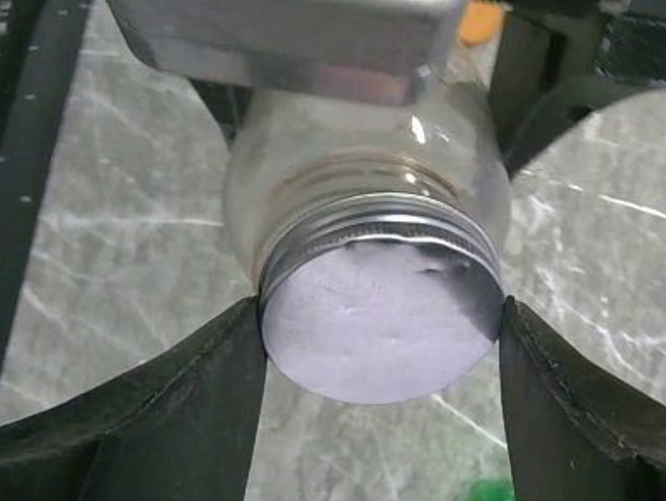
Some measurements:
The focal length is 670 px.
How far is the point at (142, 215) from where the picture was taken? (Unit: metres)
Approximately 0.383 metres.
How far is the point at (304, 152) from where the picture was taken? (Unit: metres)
Approximately 0.151 metres.
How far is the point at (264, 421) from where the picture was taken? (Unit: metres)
Approximately 0.422 metres.
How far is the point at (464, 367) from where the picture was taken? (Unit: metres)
Approximately 0.152 metres.
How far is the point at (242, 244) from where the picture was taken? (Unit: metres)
Approximately 0.164 metres.
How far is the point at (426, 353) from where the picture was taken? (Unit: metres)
Approximately 0.148 metres.
